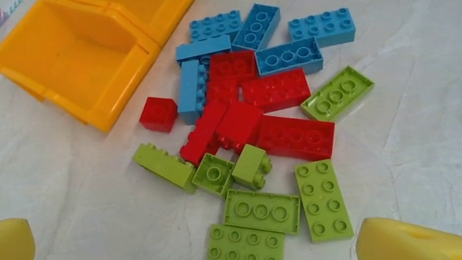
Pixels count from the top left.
quick check: the lime green lego at (324, 207) left or right of the tool tip
Answer:
right
In the approach direction, what's the distance between the fingertips and the blue brick at (332, 28) (cm)?
Answer:
26.9
For alignment with the red lego at (300, 138), what lateral step should the arm take (cm)? Use signs: + is right.
Answer:
+9.7
